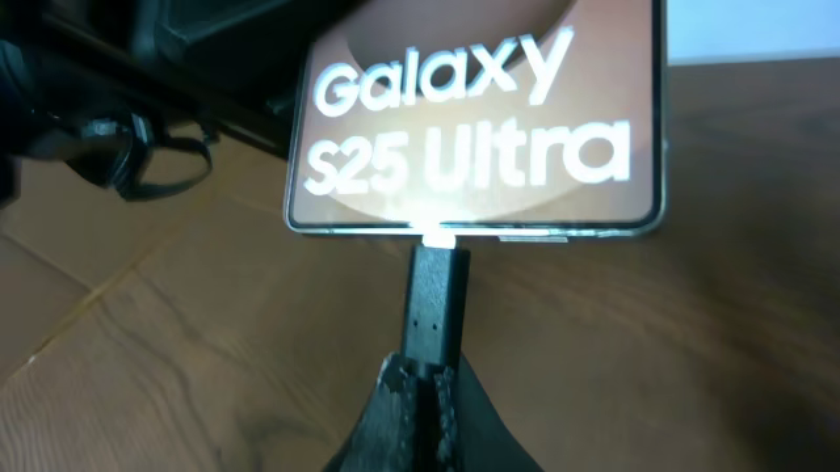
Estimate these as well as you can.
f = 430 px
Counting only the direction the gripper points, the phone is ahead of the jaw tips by 1.2 cm.
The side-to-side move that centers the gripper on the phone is 1.3 cm to the right.
